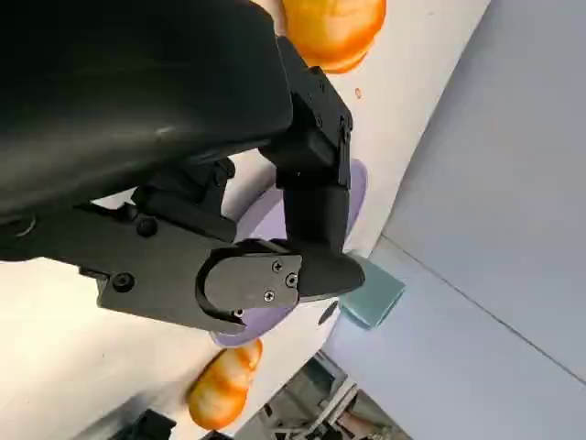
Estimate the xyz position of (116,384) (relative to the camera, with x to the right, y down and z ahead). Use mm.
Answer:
(-137, 124, 270)

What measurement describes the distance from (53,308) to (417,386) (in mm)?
675

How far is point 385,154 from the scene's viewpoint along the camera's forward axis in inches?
17.46

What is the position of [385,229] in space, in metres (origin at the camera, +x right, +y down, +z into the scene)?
(0.148, 0.014, 0.615)

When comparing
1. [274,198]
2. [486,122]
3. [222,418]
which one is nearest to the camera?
[274,198]

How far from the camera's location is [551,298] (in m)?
0.475

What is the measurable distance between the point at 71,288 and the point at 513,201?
0.487 metres

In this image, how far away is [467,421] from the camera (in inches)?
25.17

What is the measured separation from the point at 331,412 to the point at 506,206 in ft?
6.507

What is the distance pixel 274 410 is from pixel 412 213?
2.052m

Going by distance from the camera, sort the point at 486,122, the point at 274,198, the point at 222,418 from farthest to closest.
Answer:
the point at 486,122
the point at 222,418
the point at 274,198

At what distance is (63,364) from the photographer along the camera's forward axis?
214mm

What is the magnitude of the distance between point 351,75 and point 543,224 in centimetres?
33.5

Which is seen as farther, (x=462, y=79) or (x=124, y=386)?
(x=462, y=79)

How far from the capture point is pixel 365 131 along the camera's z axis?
36.4cm

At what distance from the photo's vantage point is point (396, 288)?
0.489 m

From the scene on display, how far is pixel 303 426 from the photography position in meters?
2.156

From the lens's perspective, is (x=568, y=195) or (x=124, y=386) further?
(x=568, y=195)

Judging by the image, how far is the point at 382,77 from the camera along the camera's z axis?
328 millimetres

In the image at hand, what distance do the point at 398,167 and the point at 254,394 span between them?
433mm

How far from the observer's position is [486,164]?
468mm

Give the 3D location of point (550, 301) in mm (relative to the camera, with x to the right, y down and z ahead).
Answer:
(338, 107, 477)
